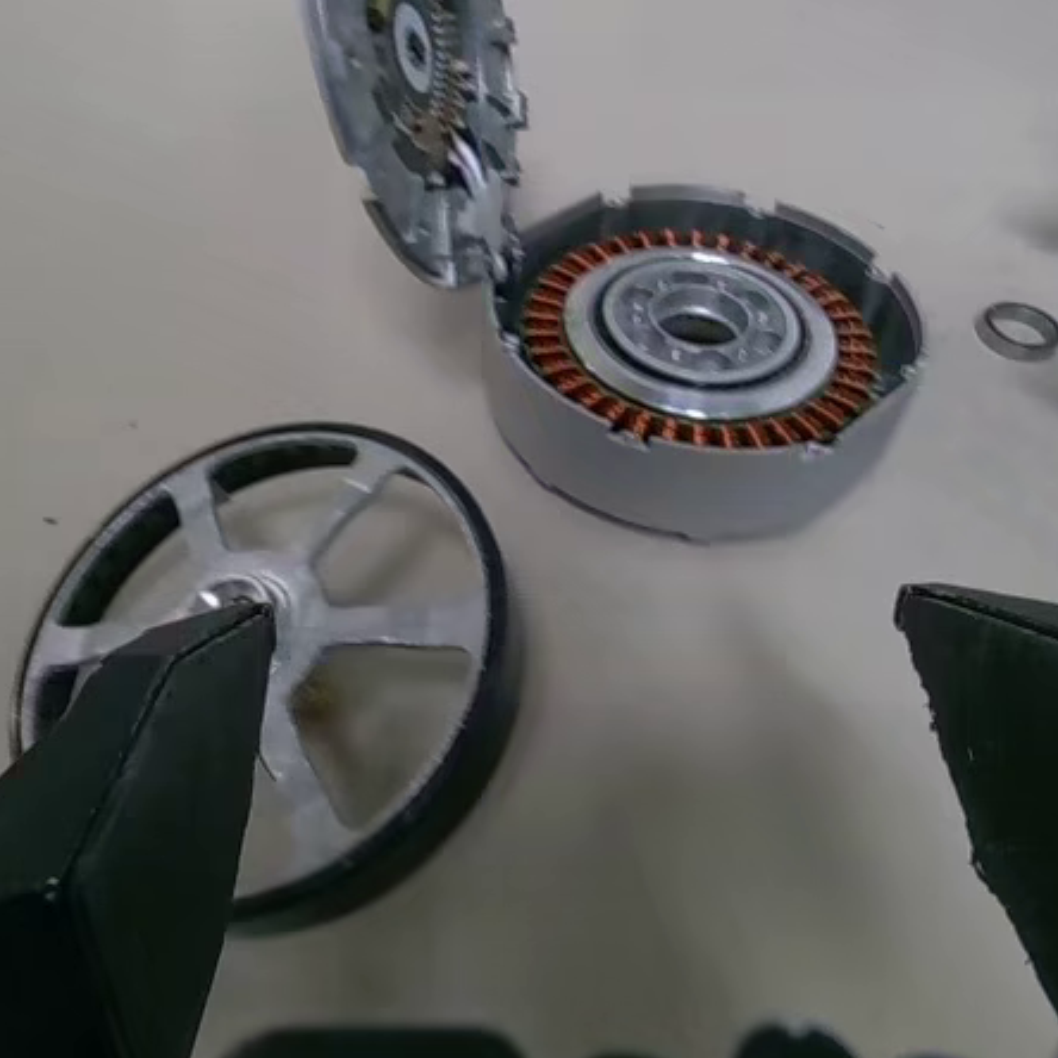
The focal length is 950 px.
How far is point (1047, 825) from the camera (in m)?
0.077
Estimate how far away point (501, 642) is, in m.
0.135
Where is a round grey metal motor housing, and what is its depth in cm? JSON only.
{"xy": [663, 470], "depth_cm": 17.4}
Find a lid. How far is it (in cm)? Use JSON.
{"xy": [411, 29], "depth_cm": 16.6}
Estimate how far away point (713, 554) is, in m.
0.186
